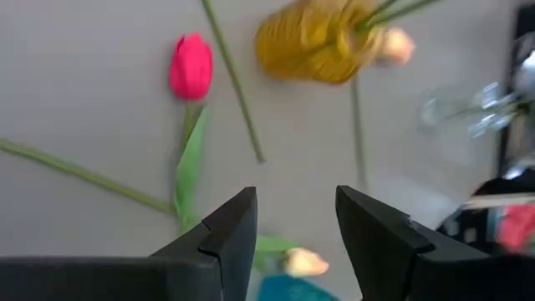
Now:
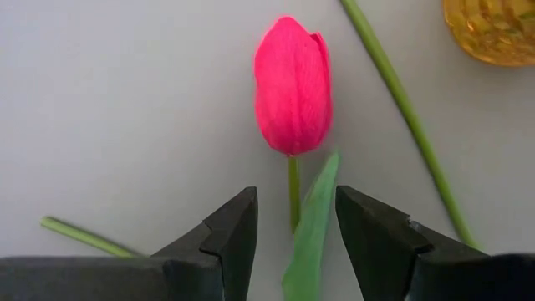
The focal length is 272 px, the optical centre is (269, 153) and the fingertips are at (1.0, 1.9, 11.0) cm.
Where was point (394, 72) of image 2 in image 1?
[236, 72]
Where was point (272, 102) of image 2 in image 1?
[187, 72]
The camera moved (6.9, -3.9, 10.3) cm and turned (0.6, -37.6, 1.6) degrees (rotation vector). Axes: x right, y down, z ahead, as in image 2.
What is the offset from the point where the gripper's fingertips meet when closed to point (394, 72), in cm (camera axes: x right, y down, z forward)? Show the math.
Match in image 1: (236, 72)
Lens distortion: small, but the shift is too small to rely on once the turn is undone
Depth ≈ 11.9 cm
Right of the camera = (x - centre x) × depth / focal length = (394 - 269) × 11.9 / 272 = 5.5 cm
Down from the camera = (y - centre y) × depth / focal length = (72 - 153) × 11.9 / 272 = -3.5 cm
From the fingertips = (right, down, depth) - fingertips = (5.5, -3.5, 11.9) - (1.0, 1.9, 11.0) = (4.5, -5.4, 0.9) cm
Between the fingers? no
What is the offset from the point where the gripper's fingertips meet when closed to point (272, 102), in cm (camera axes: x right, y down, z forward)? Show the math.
Match in image 1: (187, 72)
Lens distortion: small
With the camera's turn undone = (187, 72) rotated by (-0.6, 37.6, -1.6) degrees = (370, 73)
Parallax in x = 370 - 272 = 98 px
Pixels from centre = 370 - 269 = 101 px
Depth = (focal length × move right - pixels from centre × move ahead) / parallax = (272 × 6.9 - 101 × 10.3) / 98 = (1876.8 - 1040.3) / 98 = 836.5 / 98 = 8.5 cm
Right of the camera = (x - centre x) × depth / focal length = (272 - 269) × 8.5 / 272 = 0.1 cm
Down from the camera = (y - centre y) × depth / focal length = (102 - 153) × 8.5 / 272 = -1.6 cm
From the fingertips = (right, down, depth) - fingertips = (0.1, -1.6, 8.5) - (1.0, 1.9, 11.0) = (-0.9, -3.5, -2.5) cm
Between the fingers? no
